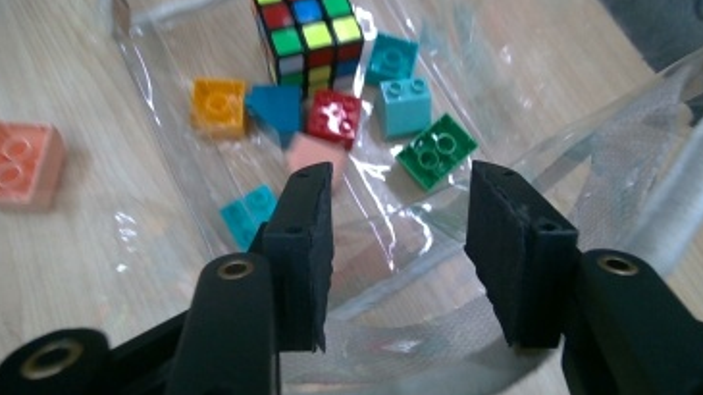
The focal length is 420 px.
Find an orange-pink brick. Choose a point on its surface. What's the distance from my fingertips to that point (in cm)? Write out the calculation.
Where the fingertips would meet: pixel (400, 190), depth ≈ 11.2 cm
Orange-pink brick: pixel (20, 164), depth ≈ 23.1 cm
Forward = object depth - fingertip depth = 23.1 - 11.2 = 11.9 cm
Right of the fingertips ≈ -20.2 cm
Down from the fingertips ≈ -0.7 cm
Distance = sqrt(forward^2 + right^2 + down^2) = sqrt(11.9^2 + (-20.2)^2 + (-0.7)^2) = 23.5 cm
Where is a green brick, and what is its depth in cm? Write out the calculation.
Pixel: (436, 151)
Edges: (422, 135), (452, 170)
Span in pixels = sqrt((452 - 422)^2 + (170 - 135)^2) = 46 px
True span ≈ 3.0 cm
Distance = focal length * true span / span in pixels = 420 * 3.0 / 46 = 27.4 cm
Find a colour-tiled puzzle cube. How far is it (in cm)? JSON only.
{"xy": [309, 26], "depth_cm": 24.5}
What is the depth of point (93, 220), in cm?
24.8
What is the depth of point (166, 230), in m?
0.25
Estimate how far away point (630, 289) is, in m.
0.06
